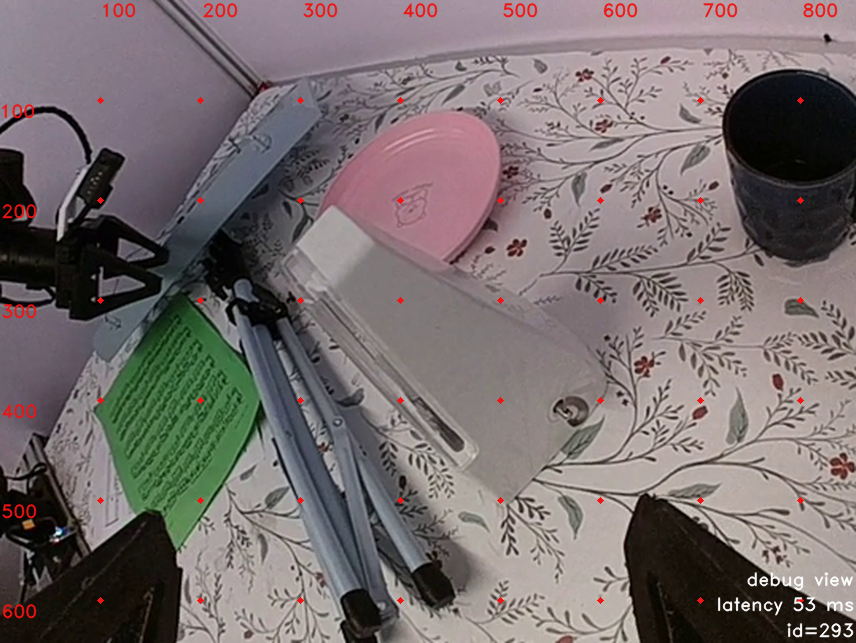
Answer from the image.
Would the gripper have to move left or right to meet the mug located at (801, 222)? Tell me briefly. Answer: Right, that's it.
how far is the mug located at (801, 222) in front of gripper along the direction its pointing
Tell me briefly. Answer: The mug located at (801, 222): 16.6 cm.
